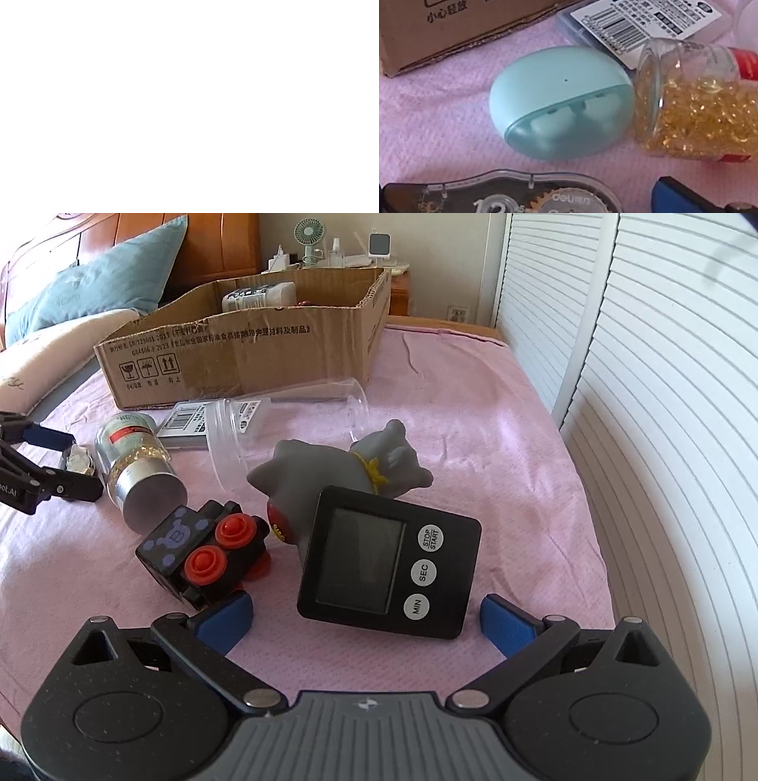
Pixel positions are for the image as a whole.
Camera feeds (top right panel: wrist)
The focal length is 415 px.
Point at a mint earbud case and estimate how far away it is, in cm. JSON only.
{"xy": [561, 104], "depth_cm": 15.4}
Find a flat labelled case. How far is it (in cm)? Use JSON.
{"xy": [650, 12], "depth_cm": 20.7}
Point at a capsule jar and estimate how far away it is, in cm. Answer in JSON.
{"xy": [733, 98], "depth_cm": 13.2}
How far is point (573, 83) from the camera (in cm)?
15.9
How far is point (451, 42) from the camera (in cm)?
19.2
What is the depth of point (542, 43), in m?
0.203
